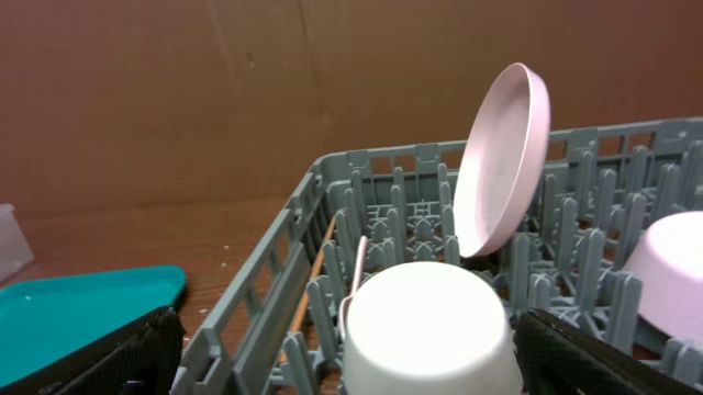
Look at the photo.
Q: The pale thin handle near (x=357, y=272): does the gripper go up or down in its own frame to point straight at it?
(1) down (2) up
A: 1
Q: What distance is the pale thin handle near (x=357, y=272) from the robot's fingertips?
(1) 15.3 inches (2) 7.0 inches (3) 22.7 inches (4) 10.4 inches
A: 4
